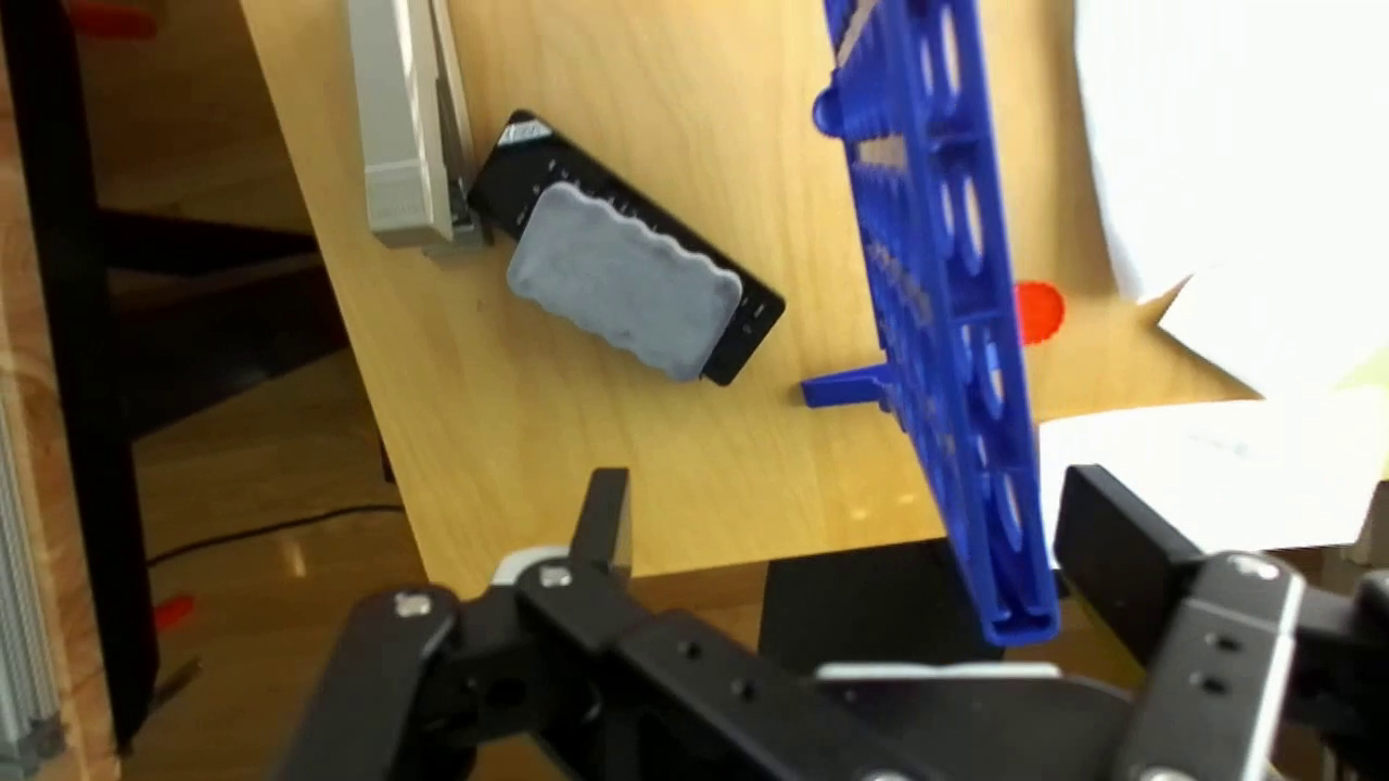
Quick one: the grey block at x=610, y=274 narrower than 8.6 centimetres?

yes

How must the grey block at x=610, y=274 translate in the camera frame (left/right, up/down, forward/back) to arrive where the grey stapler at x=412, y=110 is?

left by 9 centimetres, up by 7 centimetres, back by 2 centimetres

